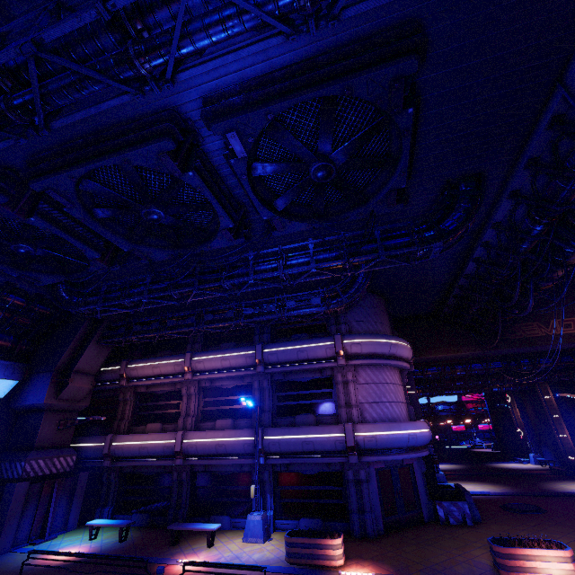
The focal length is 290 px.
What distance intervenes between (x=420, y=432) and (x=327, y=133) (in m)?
15.0

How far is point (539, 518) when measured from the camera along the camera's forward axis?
47.6 feet

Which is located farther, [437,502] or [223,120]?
[437,502]

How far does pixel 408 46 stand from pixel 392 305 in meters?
18.0

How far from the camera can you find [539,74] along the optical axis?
7527 millimetres

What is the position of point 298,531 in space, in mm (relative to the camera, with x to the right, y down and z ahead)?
(453, 9837, 11594)

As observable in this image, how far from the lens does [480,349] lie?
21.8 metres

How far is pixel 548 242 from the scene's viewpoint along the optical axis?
11617 mm

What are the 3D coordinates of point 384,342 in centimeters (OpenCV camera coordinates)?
(551, 315, 1641)

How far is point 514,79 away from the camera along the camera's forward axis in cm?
762

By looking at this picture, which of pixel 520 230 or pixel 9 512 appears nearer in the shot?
pixel 520 230

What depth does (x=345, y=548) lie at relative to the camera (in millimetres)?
12078

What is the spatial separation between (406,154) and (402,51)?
2582mm

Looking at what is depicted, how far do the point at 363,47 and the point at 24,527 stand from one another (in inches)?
942

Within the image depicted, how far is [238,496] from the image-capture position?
15.8m

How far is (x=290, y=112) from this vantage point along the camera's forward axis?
7.57m

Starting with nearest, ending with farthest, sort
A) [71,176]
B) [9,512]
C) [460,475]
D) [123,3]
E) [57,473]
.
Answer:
[123,3] → [71,176] → [9,512] → [57,473] → [460,475]

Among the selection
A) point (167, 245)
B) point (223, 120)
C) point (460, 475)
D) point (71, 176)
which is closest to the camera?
point (223, 120)

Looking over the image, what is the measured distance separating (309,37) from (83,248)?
1089cm

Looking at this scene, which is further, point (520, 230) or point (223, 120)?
point (520, 230)

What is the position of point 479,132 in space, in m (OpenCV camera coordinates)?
(5.99, -4.84, 8.98)

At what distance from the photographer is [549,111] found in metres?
8.20

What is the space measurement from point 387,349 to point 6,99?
55.5 feet
